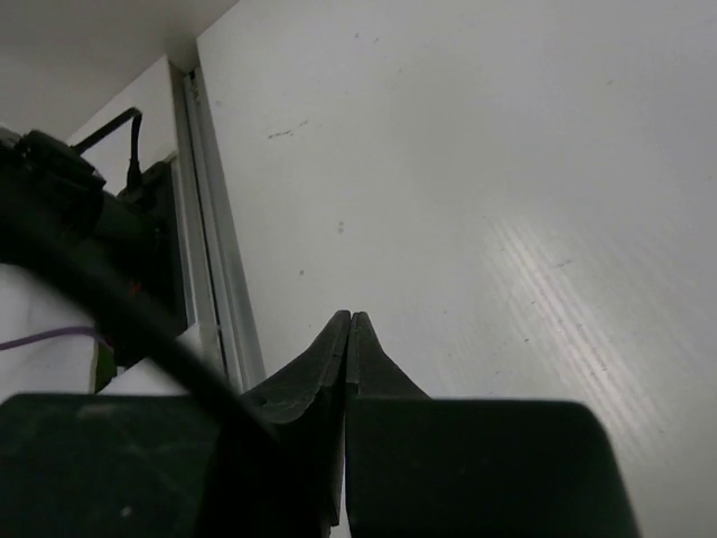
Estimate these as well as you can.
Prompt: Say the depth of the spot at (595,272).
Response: Approximately 20.7 centimetres.

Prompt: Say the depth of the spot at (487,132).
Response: Approximately 27.0 centimetres.

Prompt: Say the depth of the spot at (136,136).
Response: Approximately 41.9 centimetres.

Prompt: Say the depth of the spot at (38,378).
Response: Approximately 39.3 centimetres.

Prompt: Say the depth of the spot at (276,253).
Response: Approximately 31.6 centimetres.

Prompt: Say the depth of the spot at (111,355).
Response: Approximately 36.5 centimetres.

